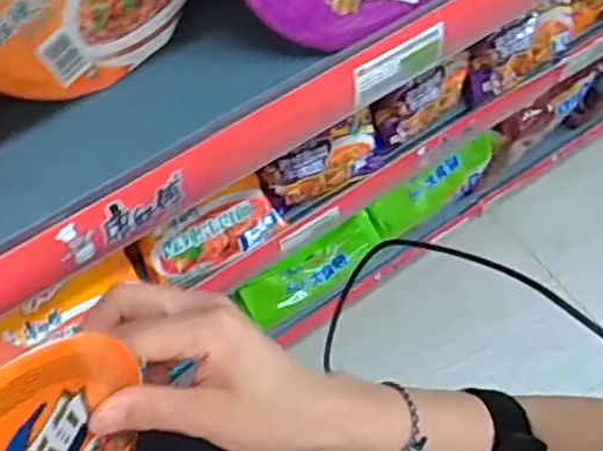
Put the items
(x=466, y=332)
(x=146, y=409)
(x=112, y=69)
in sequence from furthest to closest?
(x=466, y=332) → (x=112, y=69) → (x=146, y=409)

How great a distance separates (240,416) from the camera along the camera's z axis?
0.322m

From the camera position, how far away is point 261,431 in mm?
327

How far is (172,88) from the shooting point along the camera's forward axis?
18.47 inches

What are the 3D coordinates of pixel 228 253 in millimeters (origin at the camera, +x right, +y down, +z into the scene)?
(-77, 28, 691)

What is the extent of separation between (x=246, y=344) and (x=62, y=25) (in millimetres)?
235

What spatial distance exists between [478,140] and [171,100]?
0.590 metres

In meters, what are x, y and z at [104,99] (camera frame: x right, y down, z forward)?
(-0.135, -0.086, 0.449)

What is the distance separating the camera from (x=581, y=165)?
1.655m

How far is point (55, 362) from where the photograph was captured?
9.56 inches

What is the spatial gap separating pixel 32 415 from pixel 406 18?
14.70 inches

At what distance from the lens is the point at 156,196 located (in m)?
0.437

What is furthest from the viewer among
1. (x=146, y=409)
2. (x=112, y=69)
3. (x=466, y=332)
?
(x=466, y=332)

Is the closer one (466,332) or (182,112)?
(182,112)

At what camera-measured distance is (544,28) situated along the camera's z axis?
82.2 centimetres

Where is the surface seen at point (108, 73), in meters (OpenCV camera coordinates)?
(-0.130, -0.102, 0.443)

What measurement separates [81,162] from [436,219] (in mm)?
675

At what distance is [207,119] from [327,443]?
0.780ft

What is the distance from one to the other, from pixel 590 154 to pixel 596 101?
0.513 metres

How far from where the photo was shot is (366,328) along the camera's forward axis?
1217mm

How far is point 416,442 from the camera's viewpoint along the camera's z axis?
0.352 metres

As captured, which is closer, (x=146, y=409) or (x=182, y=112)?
(x=146, y=409)
